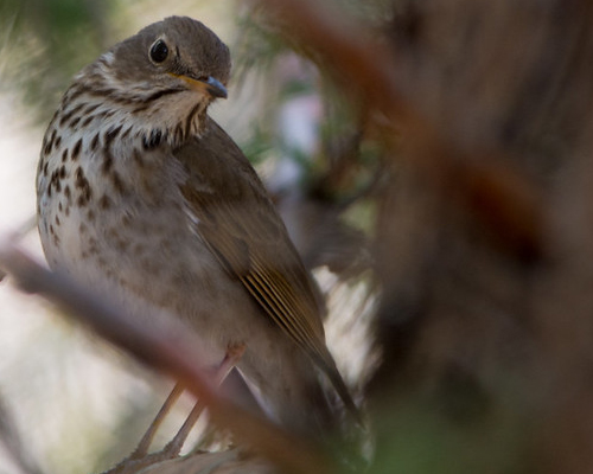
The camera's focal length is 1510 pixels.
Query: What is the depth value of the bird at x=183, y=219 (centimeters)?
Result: 38.7 centimeters.
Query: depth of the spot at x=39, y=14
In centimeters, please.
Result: 31.3 centimeters.
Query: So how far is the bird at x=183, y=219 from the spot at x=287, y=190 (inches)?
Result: 1.2 inches.
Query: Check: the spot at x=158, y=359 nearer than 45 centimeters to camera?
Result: Yes.
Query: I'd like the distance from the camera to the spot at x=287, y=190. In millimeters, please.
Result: 378 millimeters.
